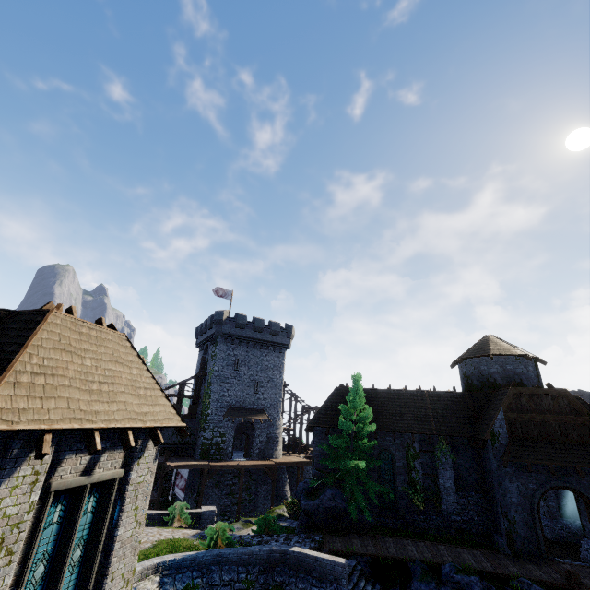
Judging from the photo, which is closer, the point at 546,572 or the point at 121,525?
the point at 121,525

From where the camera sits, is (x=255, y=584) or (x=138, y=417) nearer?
(x=138, y=417)

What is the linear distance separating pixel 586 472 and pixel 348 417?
13572 mm

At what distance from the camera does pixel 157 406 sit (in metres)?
10.9

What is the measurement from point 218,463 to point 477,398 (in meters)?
25.8

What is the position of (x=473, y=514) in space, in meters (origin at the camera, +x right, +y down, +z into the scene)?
(11.72, 14.44, 19.38)

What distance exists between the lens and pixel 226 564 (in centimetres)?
1323

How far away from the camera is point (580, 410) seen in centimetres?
1795

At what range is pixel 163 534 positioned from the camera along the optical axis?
54.3 feet

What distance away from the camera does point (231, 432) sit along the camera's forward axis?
34.7m

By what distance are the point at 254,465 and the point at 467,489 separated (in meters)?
20.9

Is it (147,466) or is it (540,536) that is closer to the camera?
(147,466)

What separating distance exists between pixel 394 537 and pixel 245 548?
958 cm

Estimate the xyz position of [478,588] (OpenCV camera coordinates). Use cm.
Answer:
(825, 1317, 1323)

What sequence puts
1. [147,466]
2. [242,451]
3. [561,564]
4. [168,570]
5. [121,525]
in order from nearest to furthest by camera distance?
1. [121,525]
2. [147,466]
3. [168,570]
4. [561,564]
5. [242,451]

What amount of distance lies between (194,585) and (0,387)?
38.7ft

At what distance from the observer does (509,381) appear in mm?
22172

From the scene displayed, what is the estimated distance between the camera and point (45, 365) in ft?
25.5

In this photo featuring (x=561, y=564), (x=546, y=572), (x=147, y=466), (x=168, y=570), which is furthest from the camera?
(x=561, y=564)

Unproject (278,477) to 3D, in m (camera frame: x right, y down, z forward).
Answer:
(-1.93, 21.79, 35.31)

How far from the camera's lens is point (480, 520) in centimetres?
1920

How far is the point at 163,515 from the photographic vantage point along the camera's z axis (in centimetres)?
2009

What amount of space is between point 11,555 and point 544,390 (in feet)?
82.6
